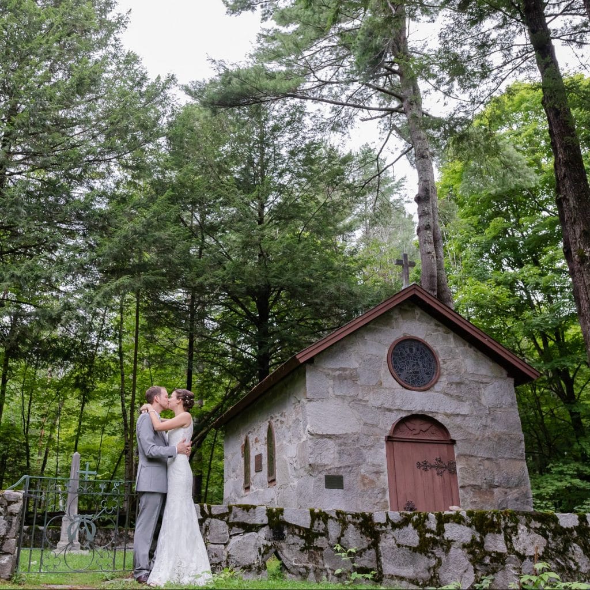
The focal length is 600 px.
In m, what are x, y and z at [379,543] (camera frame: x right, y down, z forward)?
(0.86, 2.50, 6.07)

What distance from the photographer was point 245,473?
12930 mm

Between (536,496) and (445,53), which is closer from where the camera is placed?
(445,53)

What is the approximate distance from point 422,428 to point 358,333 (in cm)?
195

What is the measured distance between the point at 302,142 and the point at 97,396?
10130 millimetres

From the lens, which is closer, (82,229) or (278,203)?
(82,229)

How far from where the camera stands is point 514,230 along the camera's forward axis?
19031 millimetres

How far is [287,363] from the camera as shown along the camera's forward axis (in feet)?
33.0

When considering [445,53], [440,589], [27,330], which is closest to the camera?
[440,589]

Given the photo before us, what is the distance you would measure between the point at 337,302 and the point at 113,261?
5713 mm

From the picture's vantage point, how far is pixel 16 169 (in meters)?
14.1

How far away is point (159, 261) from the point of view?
1465cm

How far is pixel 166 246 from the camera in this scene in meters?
14.7

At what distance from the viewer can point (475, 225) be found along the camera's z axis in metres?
19.8

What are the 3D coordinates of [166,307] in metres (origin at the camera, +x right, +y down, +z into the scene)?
(-3.51, 0.36, 16.53)

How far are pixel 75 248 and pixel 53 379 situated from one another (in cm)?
738

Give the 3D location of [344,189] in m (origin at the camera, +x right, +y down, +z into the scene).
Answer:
(1.44, -3.09, 17.62)

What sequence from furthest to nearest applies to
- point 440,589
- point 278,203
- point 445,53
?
point 278,203 → point 445,53 → point 440,589

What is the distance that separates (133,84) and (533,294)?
13.0 metres

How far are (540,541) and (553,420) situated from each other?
12995 millimetres

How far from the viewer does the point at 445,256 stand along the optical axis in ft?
80.1

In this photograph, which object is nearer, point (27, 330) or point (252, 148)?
point (27, 330)

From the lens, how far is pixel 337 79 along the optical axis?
16.8m
